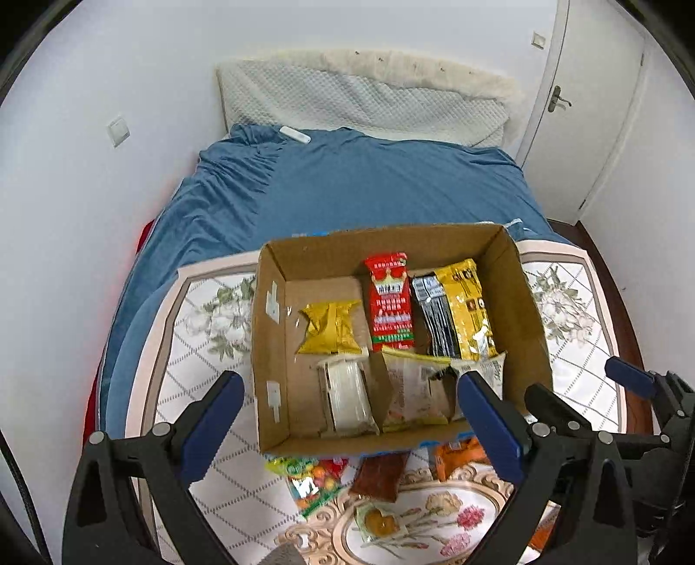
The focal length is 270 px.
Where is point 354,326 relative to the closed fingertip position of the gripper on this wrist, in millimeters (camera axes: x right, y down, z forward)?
(11, 15, 243)

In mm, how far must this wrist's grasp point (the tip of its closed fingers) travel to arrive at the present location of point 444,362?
218

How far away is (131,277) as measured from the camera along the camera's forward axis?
1.910ft

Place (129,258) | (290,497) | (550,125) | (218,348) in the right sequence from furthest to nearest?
1. (550,125)
2. (129,258)
3. (218,348)
4. (290,497)

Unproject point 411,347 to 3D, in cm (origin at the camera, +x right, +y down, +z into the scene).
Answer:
(8.9, 7.9, 36.3)

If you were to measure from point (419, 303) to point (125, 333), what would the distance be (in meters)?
0.705

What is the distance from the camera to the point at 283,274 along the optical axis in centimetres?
38.2

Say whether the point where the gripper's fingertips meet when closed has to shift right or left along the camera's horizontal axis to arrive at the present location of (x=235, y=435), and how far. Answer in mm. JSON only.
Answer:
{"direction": "left", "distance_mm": 145}

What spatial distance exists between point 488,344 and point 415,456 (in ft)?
0.574

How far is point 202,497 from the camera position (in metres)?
0.230

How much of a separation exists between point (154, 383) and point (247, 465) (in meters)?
0.181

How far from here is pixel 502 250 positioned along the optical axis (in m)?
0.320

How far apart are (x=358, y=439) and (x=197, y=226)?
0.742 meters

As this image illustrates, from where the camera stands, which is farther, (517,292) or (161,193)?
(161,193)

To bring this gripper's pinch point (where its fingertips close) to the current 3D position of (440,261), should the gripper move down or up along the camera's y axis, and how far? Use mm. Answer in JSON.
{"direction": "up", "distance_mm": 78}

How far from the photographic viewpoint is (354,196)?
852mm

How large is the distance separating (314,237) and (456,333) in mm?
215

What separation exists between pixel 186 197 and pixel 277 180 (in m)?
0.332

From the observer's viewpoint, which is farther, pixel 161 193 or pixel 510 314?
pixel 161 193

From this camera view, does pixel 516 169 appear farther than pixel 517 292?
Yes

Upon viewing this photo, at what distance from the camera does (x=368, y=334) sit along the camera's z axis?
37.2 centimetres

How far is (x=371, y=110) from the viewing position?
1.021 metres

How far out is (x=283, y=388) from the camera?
323 mm

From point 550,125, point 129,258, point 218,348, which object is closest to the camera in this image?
point 218,348

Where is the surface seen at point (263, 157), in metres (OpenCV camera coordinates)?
(-0.337, -0.534, 0.953)

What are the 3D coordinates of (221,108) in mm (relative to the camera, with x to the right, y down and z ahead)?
(-608, -884, 977)

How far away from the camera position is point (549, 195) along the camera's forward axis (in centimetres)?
135.9
